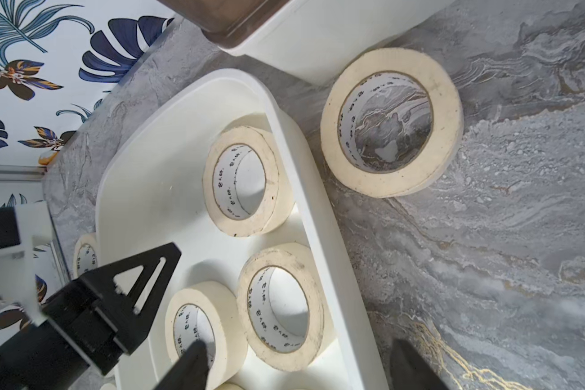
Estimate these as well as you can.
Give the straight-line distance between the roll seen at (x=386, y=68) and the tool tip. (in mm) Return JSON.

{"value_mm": 225}

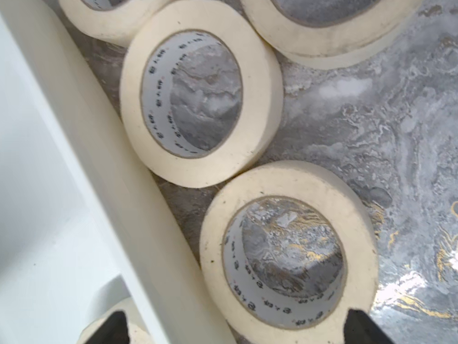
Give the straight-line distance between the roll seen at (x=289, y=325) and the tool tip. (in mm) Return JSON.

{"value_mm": 121}

